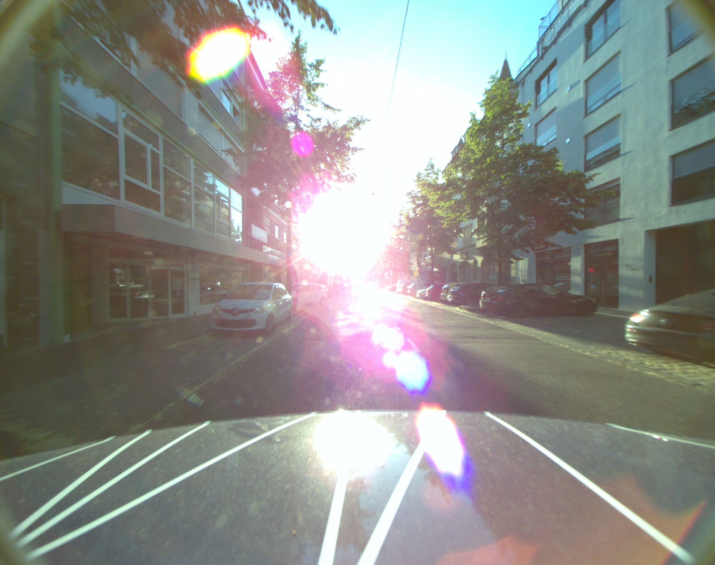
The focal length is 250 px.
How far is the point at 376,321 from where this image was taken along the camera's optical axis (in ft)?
34.1

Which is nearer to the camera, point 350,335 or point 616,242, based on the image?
point 350,335

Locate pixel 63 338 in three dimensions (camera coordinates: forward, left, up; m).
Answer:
(5.78, 6.81, -1.22)

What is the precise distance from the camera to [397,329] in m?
8.71

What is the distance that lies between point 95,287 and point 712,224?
21.4 m

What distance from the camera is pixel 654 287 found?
35.5 feet

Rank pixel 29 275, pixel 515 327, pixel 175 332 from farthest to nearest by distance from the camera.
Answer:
1. pixel 515 327
2. pixel 175 332
3. pixel 29 275

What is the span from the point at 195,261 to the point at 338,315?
6648 mm

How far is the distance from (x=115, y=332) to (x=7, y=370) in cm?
355

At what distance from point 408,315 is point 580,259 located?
1035 centimetres

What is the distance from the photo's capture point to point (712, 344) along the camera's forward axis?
3874 millimetres

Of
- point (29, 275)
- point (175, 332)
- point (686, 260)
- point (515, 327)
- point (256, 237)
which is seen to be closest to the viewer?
point (29, 275)

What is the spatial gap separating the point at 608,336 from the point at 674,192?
7610mm

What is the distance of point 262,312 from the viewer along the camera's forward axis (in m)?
7.20

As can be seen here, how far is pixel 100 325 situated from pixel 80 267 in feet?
6.43

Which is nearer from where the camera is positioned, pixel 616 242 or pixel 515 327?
pixel 515 327

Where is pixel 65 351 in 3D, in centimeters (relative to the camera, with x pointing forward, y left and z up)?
(565, 661, -149)

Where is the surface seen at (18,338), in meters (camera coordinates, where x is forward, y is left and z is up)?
(5.04, 6.83, -1.06)

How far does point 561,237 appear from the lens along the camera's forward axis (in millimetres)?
15199

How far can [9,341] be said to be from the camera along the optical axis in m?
4.99

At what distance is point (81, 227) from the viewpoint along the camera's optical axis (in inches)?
215

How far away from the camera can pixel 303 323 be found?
34.3 feet

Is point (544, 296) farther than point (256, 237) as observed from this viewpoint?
No
